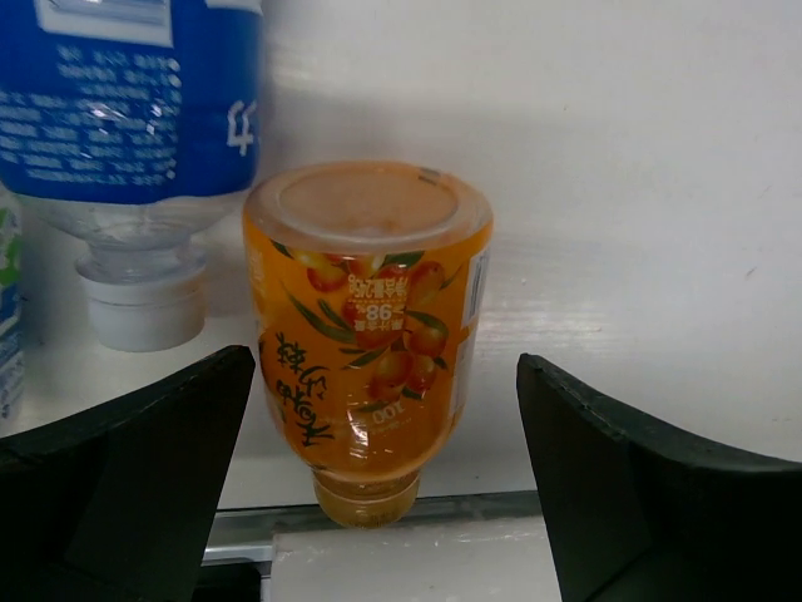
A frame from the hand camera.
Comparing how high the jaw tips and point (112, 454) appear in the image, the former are higher.
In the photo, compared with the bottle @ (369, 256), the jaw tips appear lower.
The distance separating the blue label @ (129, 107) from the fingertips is 9 cm.
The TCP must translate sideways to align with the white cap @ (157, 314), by 6 cm to the left.
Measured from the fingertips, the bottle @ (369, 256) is 5 cm away.
